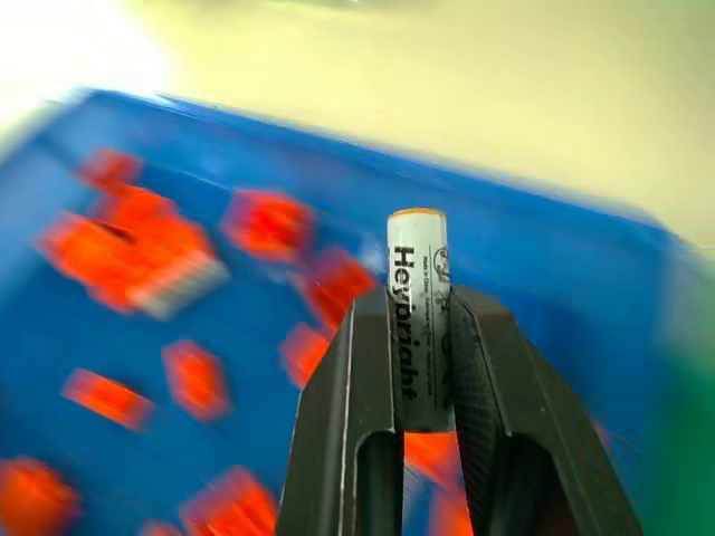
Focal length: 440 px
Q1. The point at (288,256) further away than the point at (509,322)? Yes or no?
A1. Yes

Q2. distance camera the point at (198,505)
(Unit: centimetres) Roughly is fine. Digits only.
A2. 18

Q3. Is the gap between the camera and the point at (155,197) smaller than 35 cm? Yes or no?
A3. Yes

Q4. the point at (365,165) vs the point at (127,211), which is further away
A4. point at (127,211)

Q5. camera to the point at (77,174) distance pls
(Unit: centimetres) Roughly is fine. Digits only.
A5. 29

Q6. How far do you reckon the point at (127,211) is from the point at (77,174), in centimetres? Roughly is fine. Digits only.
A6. 6

